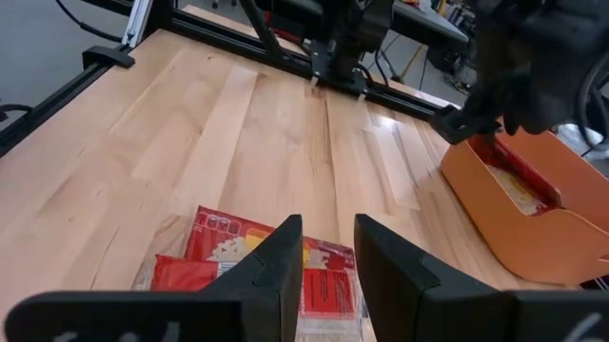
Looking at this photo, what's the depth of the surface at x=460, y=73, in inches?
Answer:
180.6
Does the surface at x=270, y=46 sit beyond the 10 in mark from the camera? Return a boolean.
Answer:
True
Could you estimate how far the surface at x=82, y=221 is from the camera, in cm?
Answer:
25.9
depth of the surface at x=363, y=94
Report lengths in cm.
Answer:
64.4
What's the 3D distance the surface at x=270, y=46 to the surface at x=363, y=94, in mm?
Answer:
212
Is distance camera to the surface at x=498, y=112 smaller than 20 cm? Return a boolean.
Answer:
False
